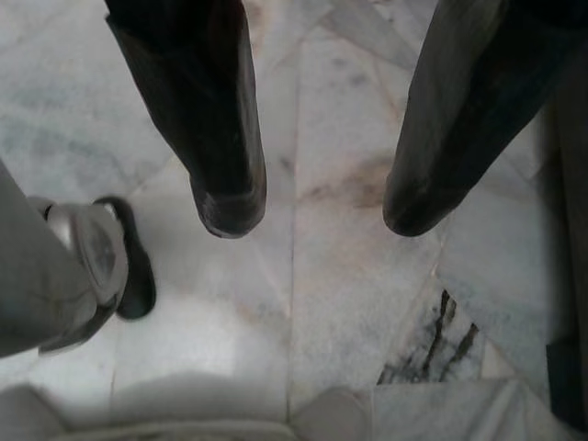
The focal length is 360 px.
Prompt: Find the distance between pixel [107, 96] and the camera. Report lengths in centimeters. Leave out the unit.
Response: 58.6

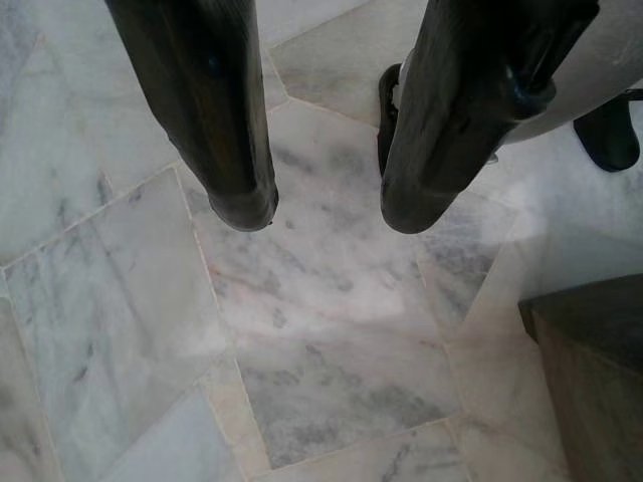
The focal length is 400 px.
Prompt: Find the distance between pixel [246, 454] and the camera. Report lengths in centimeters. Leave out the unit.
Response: 62.4

